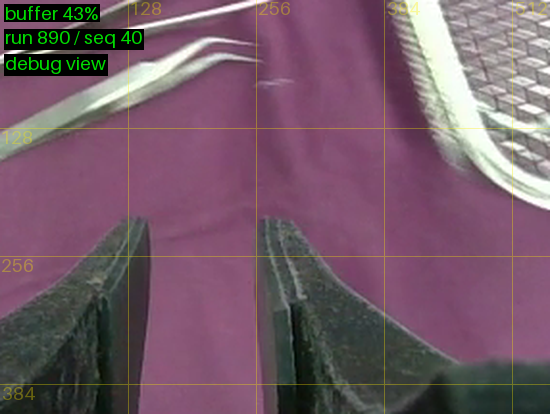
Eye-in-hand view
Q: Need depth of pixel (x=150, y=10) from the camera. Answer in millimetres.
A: 266 millimetres
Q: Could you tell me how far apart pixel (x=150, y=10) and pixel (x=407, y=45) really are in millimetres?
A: 91 millimetres
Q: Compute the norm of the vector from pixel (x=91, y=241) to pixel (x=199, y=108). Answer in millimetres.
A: 60 millimetres
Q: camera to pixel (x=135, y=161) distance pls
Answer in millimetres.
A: 266 millimetres
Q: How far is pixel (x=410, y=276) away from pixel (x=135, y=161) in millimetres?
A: 103 millimetres
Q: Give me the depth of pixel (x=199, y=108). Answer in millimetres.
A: 265 millimetres
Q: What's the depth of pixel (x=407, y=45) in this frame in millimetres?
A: 258 millimetres
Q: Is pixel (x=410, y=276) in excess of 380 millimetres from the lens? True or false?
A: false
